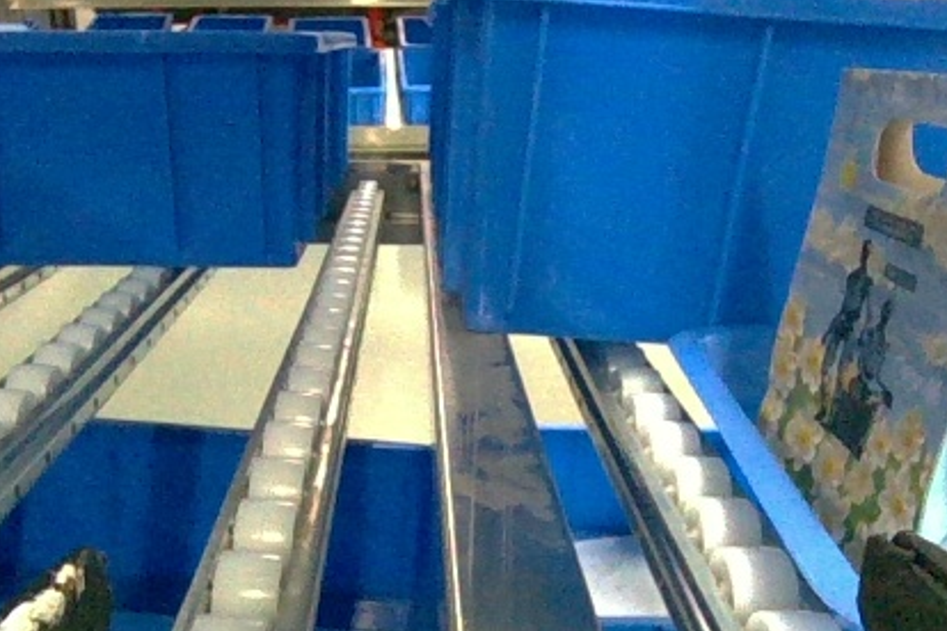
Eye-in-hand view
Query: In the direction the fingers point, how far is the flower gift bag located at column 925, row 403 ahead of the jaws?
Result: Approx. 14.3 centimeters
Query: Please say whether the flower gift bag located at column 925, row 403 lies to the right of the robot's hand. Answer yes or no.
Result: Yes
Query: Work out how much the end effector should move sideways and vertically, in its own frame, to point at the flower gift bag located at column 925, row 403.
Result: Right 13.6 centimeters and down 7.1 centimeters
